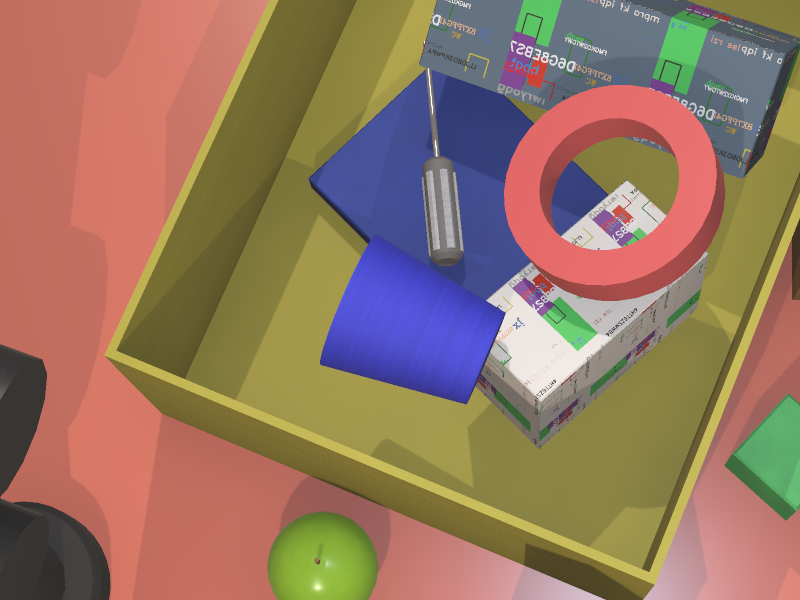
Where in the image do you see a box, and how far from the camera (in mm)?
(577,334), 1046 mm

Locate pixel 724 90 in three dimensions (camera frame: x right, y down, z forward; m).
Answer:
(0.176, -0.114, 1.067)

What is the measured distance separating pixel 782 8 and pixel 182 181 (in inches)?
15.04

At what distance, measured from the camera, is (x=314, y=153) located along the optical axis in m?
1.195

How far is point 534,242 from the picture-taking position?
1.042 m

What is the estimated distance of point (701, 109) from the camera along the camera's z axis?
1073 mm

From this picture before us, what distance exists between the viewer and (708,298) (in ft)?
3.808

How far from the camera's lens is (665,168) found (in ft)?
3.874

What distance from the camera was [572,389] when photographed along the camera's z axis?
1059 millimetres

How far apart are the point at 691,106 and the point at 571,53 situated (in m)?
0.073

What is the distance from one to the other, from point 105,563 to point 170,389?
0.535 feet

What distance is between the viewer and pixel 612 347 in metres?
1.057

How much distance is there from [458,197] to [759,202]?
182 mm

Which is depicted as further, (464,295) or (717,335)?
(717,335)

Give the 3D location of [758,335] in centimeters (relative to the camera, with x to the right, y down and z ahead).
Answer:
(21.1, 2.1, 115.7)

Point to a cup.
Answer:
[411,326]

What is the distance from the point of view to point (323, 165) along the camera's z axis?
1.171m

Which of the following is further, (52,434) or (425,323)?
(52,434)

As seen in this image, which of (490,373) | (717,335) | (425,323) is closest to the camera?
(425,323)
